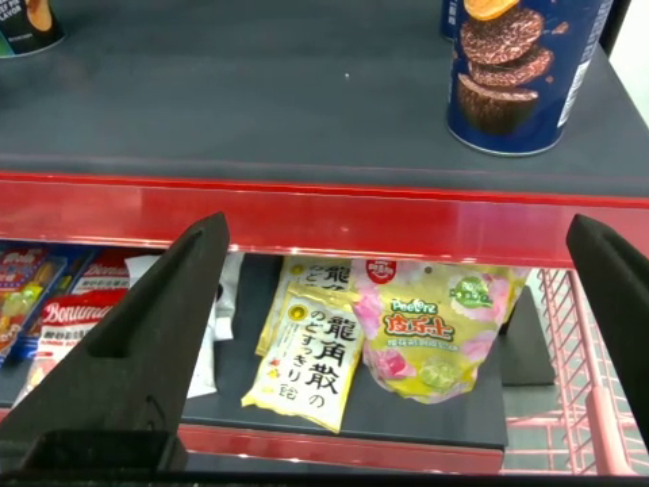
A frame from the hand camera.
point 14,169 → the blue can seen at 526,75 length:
274 millimeters
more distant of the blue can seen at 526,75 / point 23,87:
point 23,87
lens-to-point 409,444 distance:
544 millimeters
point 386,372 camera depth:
548 millimeters
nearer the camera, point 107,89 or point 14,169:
point 14,169
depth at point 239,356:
635 millimeters
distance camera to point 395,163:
230 millimeters
